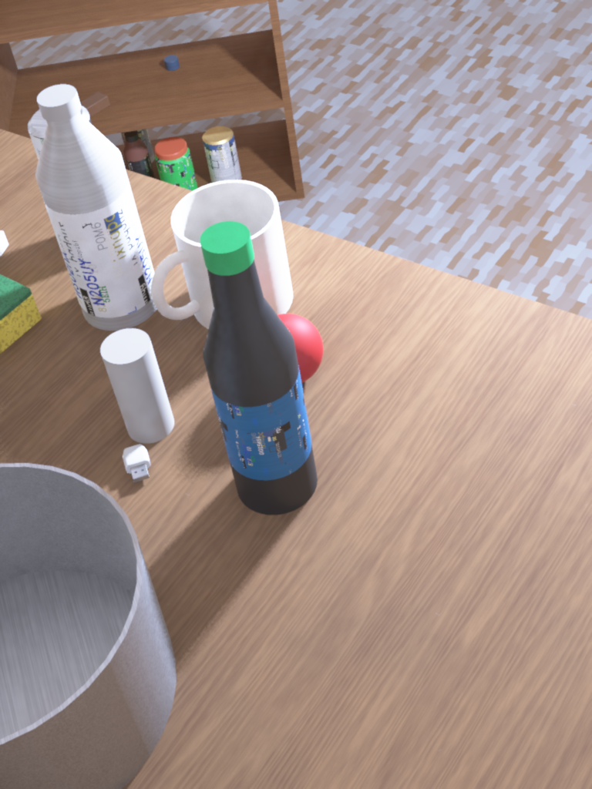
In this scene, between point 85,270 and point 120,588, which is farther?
point 85,270

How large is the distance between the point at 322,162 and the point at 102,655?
6.283ft

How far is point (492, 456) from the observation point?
32.80 inches

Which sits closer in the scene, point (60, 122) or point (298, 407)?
point (298, 407)

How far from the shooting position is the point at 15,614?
78.4 centimetres

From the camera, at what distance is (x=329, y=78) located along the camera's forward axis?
276.3cm

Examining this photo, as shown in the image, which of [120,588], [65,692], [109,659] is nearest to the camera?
[109,659]

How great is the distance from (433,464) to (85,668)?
284 mm

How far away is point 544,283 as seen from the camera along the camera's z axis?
7.129 feet

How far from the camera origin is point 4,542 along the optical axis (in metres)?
0.779

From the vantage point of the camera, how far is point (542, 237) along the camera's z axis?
2266 mm

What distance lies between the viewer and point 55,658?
0.756 metres

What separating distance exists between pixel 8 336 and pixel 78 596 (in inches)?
11.05

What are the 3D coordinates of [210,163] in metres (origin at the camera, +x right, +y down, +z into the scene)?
(-0.182, -0.492, 2.436)

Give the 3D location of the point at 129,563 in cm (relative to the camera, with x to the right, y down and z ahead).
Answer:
(-10.8, 11.0, 74.6)

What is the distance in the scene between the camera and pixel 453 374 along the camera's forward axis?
0.894 meters

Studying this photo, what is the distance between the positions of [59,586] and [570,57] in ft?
7.445
